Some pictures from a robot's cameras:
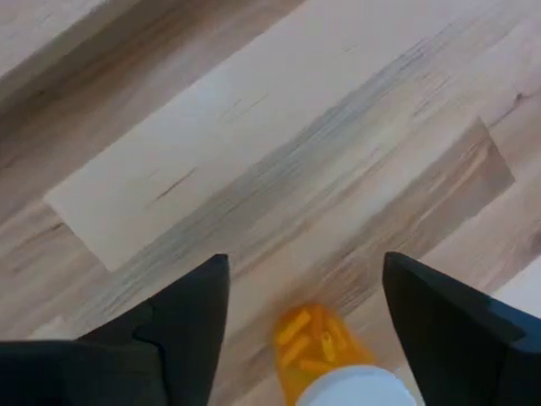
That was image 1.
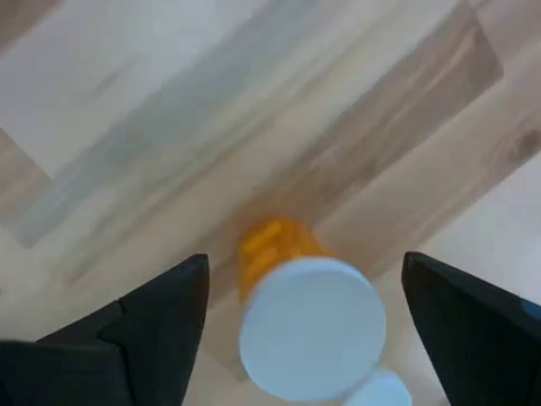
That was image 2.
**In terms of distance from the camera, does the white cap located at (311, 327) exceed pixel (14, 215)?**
no

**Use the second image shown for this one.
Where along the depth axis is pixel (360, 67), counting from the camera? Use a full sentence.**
The camera depth at pixel (360, 67) is 6.1 inches.

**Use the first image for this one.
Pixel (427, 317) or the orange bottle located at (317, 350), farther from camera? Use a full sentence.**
Of the pair pixel (427, 317) and the orange bottle located at (317, 350), the one farther out is the orange bottle located at (317, 350).

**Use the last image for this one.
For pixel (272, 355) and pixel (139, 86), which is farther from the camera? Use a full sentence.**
Seen from the camera, of pixel (272, 355) and pixel (139, 86) the further one is pixel (139, 86).

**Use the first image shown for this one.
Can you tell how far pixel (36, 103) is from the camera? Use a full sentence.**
From the look of it, pixel (36, 103) is 5.7 inches from the camera.

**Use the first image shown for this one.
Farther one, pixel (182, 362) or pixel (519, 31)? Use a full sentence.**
Ranking pixel (182, 362) and pixel (519, 31) by depth, the farther comes out as pixel (519, 31).

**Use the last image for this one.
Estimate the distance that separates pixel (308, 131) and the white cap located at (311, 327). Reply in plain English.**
Straight-line distance, pixel (308, 131) to the white cap located at (311, 327): 3.3 inches.

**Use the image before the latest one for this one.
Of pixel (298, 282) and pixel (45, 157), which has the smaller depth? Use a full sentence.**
Of pixel (298, 282) and pixel (45, 157), the lower depth value goes to pixel (45, 157).

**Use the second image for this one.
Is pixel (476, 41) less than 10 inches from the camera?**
yes

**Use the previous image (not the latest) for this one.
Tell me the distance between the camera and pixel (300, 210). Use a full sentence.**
The camera depth at pixel (300, 210) is 6.6 inches.

